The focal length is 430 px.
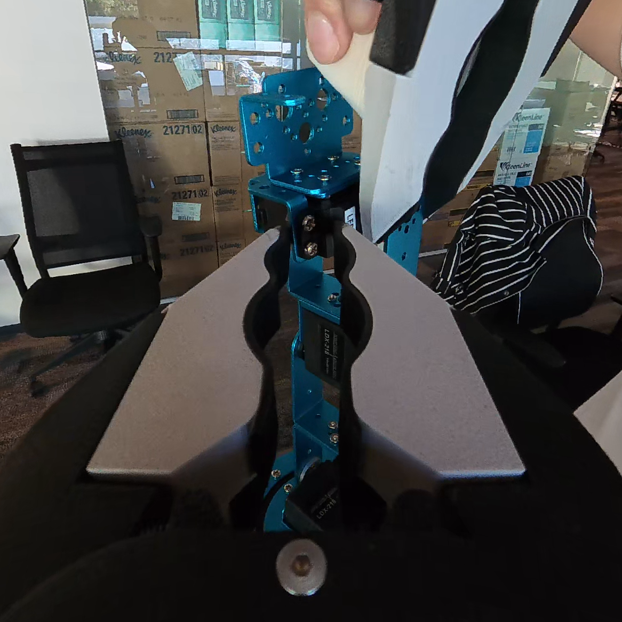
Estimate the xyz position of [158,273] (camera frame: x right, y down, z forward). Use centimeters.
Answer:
(-70.3, -19.3, 198.6)

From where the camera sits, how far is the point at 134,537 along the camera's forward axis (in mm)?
59

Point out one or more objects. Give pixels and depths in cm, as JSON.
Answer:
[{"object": "striped garment", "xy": [518, 243], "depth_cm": 135.7}]

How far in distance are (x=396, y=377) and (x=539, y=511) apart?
0.03 m

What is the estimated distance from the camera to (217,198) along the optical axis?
7.868ft

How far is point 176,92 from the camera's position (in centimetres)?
203.3

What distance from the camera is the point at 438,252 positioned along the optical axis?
10.757 feet

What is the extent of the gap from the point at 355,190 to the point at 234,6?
2.30 metres

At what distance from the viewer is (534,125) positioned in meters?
2.98

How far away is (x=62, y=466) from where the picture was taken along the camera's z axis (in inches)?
2.70

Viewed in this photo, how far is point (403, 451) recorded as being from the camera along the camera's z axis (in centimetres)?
6.9

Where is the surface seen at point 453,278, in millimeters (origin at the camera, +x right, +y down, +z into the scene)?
(515, -132, 1537)

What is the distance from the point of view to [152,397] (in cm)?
7.8

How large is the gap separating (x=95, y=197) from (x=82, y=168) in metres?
0.14
